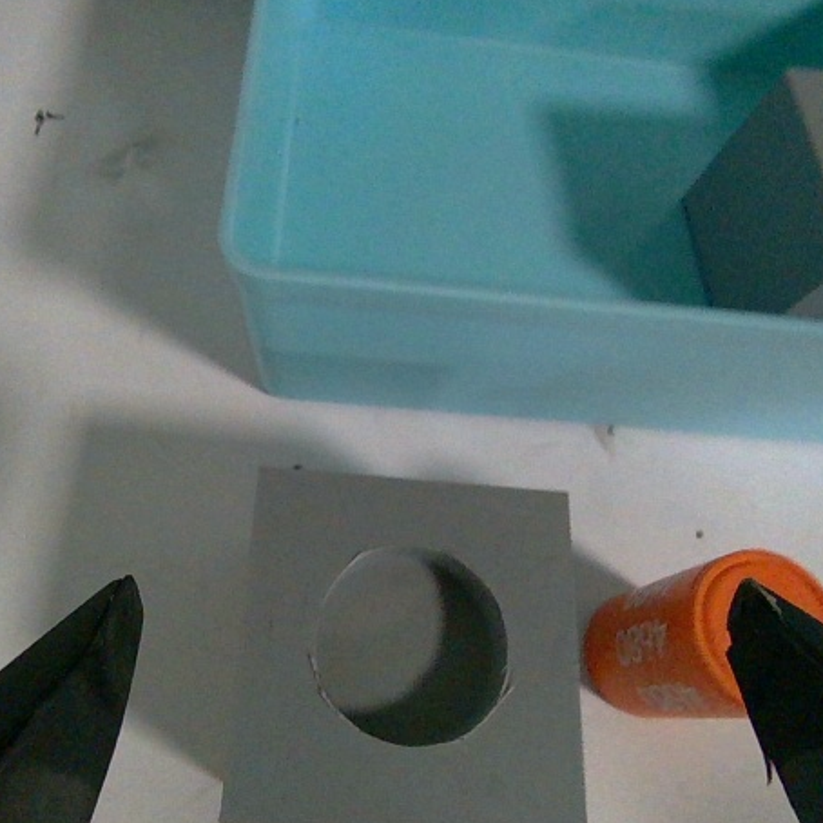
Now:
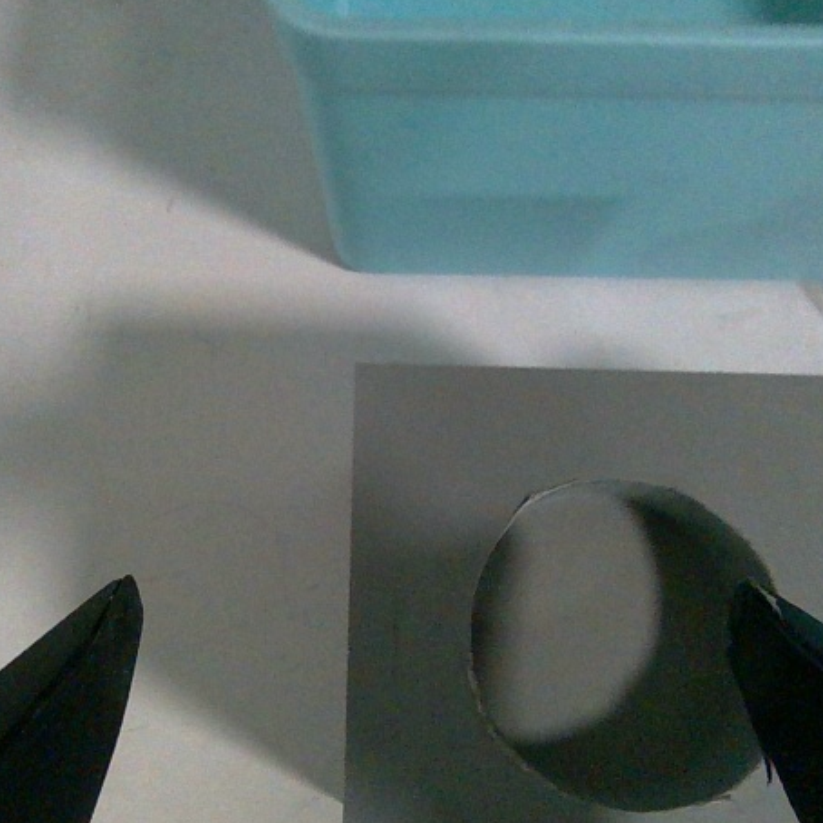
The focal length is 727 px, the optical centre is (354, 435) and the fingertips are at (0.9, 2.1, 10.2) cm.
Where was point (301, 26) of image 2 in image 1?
[242, 270]
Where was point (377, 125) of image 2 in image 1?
[293, 319]
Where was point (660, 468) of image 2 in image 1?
[443, 541]
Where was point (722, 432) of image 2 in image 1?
[481, 521]
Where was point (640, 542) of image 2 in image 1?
[432, 588]
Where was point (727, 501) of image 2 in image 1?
[480, 563]
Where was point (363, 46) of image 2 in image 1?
[283, 282]
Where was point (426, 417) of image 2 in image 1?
[299, 503]
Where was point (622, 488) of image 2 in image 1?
[419, 552]
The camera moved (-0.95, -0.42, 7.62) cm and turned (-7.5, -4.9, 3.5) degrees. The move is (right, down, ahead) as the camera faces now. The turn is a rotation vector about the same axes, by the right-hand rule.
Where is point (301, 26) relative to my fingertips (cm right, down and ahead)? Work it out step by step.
In image 1: (242, 270)
Lens distortion: small
Corrected for the turn = (242, 270) rotated by (7.5, 4.9, -3.5) degrees = (289, 174)
Parallax in y = 174 - 26 = 148 px
Pixels from centre = 174 - 435 = -261 px
Depth = (focal length × move down - pixels from centre × move ahead) / parallax = (727 × (-0.42) - (-261) × 7.62) / 148 = (-305.34 - (-1988.82)) / 148 = 1683.48 / 148 = 11.4 cm
Right of the camera = (x - centre x) × depth / focal length = (301 - 354) × 11.4 / 727 = -0.8 cm
Down from the camera = (y - centre y) × depth / focal length = (26 - 435) × 11.4 / 727 = -6.4 cm
From the fingertips = (right, down, depth) - fingertips = (-0.8, -6.4, 11.4) - (0.9, 2.1, 10.2) = (-1.7, -8.5, 1.2) cm
Between the fingers? no
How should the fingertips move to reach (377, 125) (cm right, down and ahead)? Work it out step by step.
In image 1: (293, 319)
Lens distortion: small
Corrected for the turn = (293, 319) rotated by (7.5, 4.9, -3.5) degrees = (344, 222)
Parallax in y = 222 - 125 = 97 px
Pixels from centre = 222 - 435 = -213 px
Depth = (focal length × move down - pixels from centre × move ahead) / parallax = (727 × (-0.42) - (-213) × 7.62) / 97 = (-305.34 - (-1623.06)) / 97 = 1317.72 / 97 = 13.6 cm
Right of the camera = (x - centre x) × depth / focal length = (377 - 354) × 13.6 / 727 = 0.4 cm
Down from the camera = (y - centre y) × depth / focal length = (125 - 435) × 13.6 / 727 = -5.8 cm
From the fingertips = (right, down, depth) - fingertips = (0.4, -5.8, 13.6) - (0.9, 2.1, 10.2) = (-0.5, -7.9, 3.4) cm
Between the fingers? no
